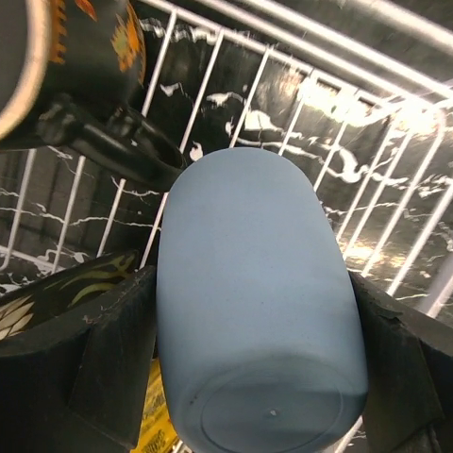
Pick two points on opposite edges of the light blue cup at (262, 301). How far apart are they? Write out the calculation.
Actual size: about 6.1 cm
Edges: (157, 313), (352, 291)
Size in the image = sqrt((352 - 157)^2 + (313 - 291)^2) = 196 px
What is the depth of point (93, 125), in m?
0.148
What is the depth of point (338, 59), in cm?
24.2
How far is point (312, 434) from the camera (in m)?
0.104
